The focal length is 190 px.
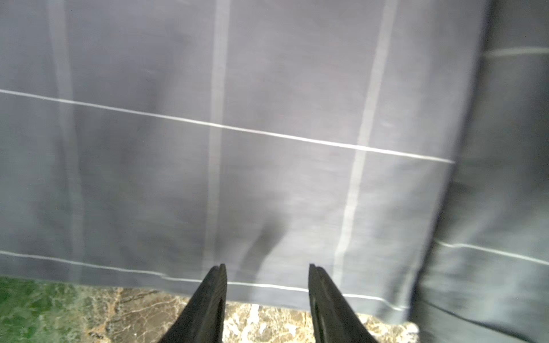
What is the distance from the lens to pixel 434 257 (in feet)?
0.406

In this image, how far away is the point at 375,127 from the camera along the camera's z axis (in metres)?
0.107

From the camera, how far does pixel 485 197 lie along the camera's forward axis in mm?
108

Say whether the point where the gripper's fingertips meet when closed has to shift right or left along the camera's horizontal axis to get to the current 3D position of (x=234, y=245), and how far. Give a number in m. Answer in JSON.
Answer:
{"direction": "left", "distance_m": 0.026}

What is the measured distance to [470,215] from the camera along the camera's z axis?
11.1 cm

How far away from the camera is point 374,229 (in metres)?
0.124

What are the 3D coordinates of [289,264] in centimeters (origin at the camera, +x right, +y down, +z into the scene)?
(1.3, 6.4, 13.5)

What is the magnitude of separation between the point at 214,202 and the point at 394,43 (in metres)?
0.130

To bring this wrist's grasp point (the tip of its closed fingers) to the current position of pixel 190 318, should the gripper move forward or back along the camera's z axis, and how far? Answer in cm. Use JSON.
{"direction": "back", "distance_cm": 3.2}

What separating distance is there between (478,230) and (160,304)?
0.214 metres

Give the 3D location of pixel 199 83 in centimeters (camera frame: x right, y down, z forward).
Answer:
(-3.9, -4.3, 10.5)

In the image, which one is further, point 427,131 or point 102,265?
point 102,265

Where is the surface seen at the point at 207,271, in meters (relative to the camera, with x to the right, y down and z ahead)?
(-0.046, 0.069, 0.136)

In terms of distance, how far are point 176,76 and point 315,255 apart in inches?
5.32

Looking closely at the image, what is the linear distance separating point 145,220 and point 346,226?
132mm

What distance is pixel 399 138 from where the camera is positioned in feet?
0.353

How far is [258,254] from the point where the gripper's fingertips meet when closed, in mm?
40

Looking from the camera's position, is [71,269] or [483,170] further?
[71,269]

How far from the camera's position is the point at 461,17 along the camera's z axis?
9.5cm

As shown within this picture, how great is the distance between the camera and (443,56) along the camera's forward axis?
0.098 metres

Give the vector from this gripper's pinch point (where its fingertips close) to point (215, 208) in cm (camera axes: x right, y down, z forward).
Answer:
(-3.7, -2.6, 3.0)

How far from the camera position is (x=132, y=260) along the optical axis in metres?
0.134

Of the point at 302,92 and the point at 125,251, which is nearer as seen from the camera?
the point at 302,92

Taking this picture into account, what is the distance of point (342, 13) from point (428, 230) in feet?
0.423
